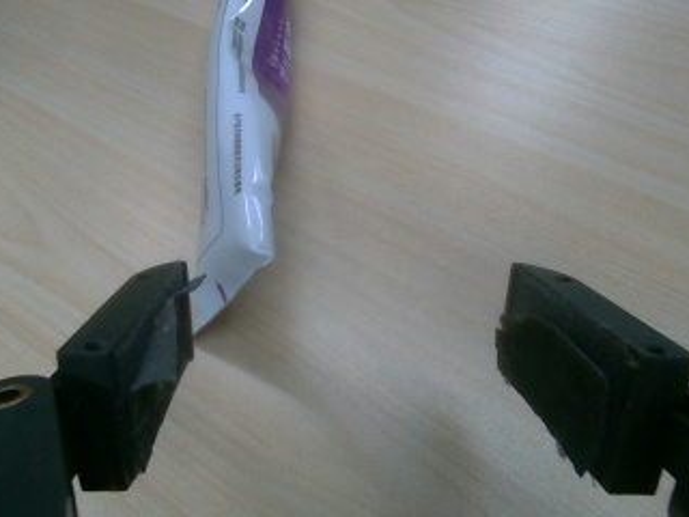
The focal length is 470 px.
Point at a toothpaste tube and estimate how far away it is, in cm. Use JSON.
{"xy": [250, 37], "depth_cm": 17.4}
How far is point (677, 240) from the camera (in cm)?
15.3
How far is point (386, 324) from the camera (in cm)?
14.4
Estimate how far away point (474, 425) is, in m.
0.128
